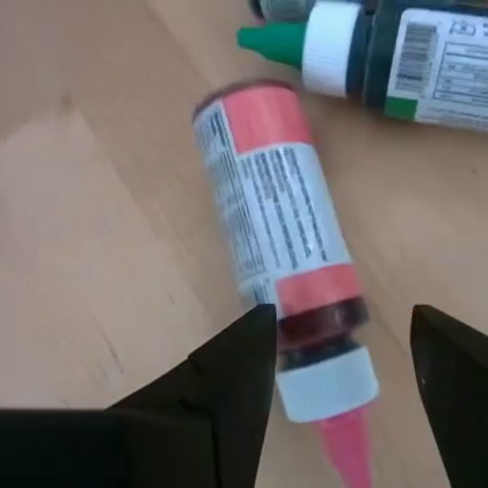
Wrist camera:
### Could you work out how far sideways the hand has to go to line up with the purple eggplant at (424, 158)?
I can't answer that: there isn't a purple eggplant in the photo.

### What's the sideways correction so the jaws line up with the pink food-colouring bottle at (273, 231)?
Left 1.8 cm.

